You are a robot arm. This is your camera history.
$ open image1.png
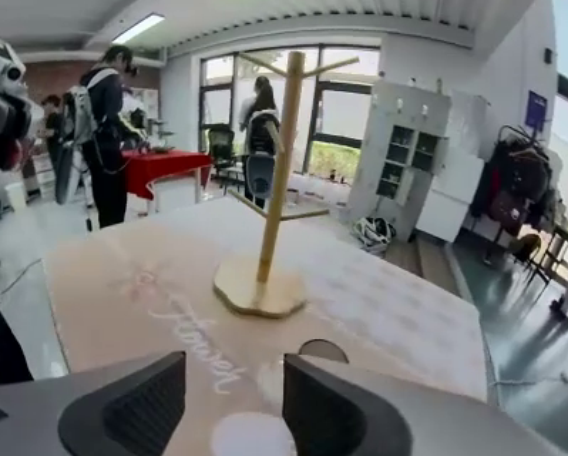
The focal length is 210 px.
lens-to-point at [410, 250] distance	2.4 meters
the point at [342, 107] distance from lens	3.3 meters
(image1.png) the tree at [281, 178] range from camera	0.3 meters
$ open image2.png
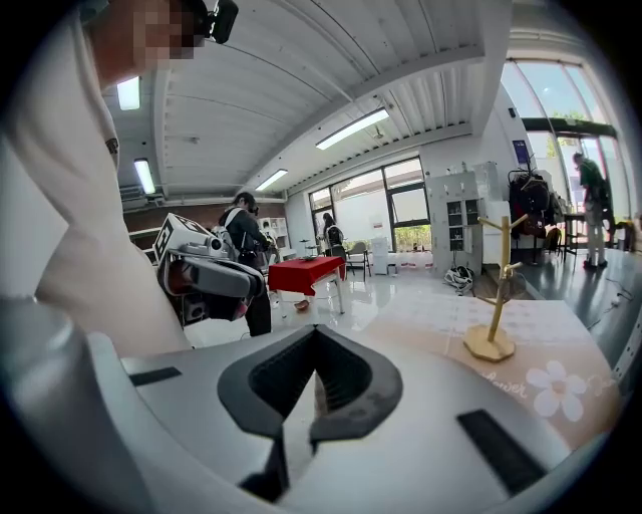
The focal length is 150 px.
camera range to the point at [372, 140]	2.7 meters
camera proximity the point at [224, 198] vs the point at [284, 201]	The point at [224, 198]
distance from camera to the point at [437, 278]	2.4 meters
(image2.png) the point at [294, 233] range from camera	5.5 meters
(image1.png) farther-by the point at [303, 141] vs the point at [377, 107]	1.3 meters
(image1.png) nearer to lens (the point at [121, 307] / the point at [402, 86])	The point at [121, 307]
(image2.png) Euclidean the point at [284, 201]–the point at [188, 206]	3.1 meters
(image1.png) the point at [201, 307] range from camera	0.3 meters
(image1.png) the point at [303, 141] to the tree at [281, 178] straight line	3.7 meters
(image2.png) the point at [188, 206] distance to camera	3.3 meters
